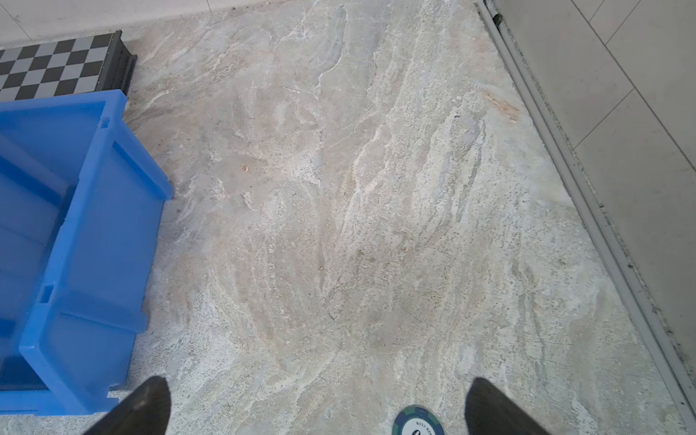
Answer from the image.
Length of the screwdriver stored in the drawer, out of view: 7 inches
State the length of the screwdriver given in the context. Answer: 7 inches
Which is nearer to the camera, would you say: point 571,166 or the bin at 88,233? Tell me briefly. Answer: It looks like the bin at 88,233 is nearer.
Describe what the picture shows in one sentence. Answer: A gripper's dark fingertips hover over a grey-beige stone-look surface with a blue plastic bin, a checkered board and a round poker chip on it, beside a tiled wall.
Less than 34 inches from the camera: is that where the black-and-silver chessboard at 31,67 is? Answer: Yep.
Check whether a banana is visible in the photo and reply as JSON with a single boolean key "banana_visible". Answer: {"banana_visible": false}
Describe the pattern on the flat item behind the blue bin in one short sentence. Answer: It has a checkered pattern of dark and silvery-grey squares.
